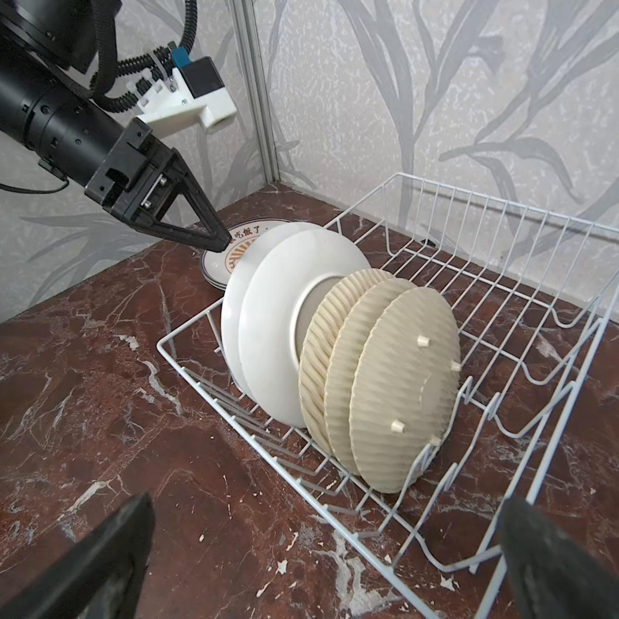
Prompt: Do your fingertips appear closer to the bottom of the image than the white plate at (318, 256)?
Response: yes

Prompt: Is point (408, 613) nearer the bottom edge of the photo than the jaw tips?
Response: yes

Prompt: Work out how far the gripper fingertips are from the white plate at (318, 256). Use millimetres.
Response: 277 millimetres

